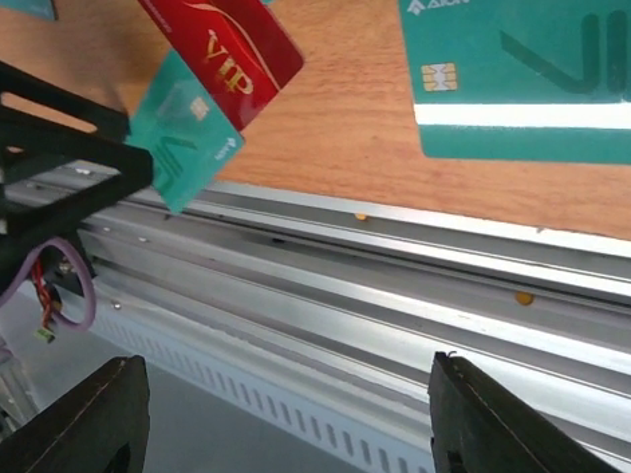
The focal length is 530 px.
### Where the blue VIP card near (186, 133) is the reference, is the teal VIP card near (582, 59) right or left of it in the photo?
right

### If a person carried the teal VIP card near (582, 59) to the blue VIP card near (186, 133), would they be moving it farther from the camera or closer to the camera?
farther

